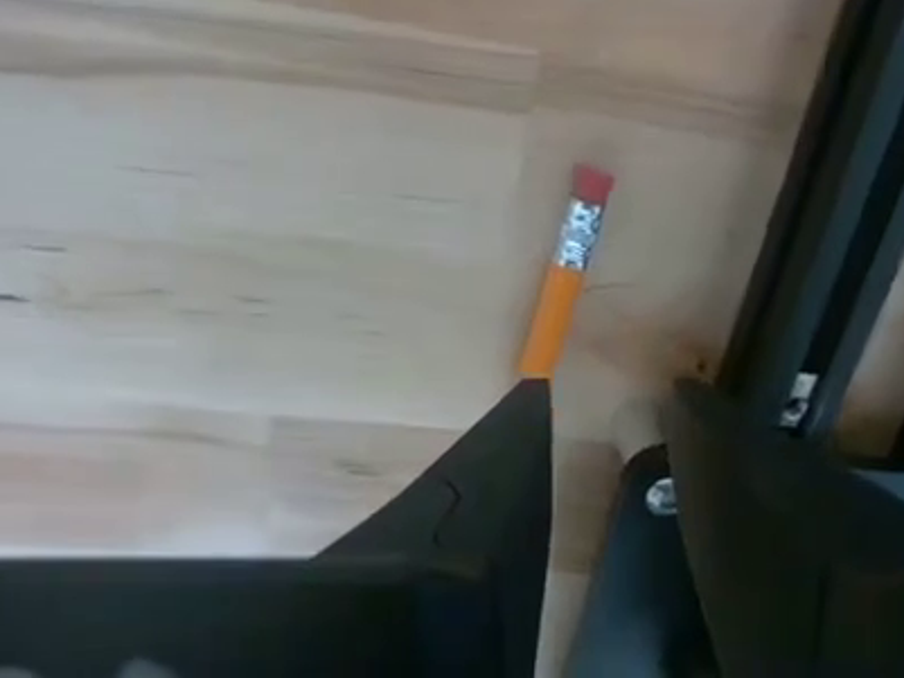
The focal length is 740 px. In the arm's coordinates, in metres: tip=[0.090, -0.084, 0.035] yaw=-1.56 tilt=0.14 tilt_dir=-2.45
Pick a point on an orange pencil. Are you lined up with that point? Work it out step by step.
Orange pencil: pixel (589, 179)
Going straight down, the gripper lands at: (572, 255)
Gap right in the image: about 0.004 m
Gap up in the image: about 0.016 m
Image right, in the arm's axes = (cos(yaw), sin(yaw)) = (cos(-1.56), sin(-1.56)) = (0.011, -1.000)
Image up, in the arm's axes = (-sin(yaw), cos(yaw)) = (1.000, 0.011)
Move = gap right * image right + gap up * image up = 0.004 * (0.011, -1.000) + 0.016 * (1.000, 0.011) = (0.016, -0.004) m
New position = tip + move = (0.090, -0.084) + (0.016, -0.004) = (0.106, -0.088) m
Distance to move = sqrt(0.016^2 + (-0.004)^2) = 0.016 m
Lined up (within 0.02 m)? 0.016 < 0.02, so yes
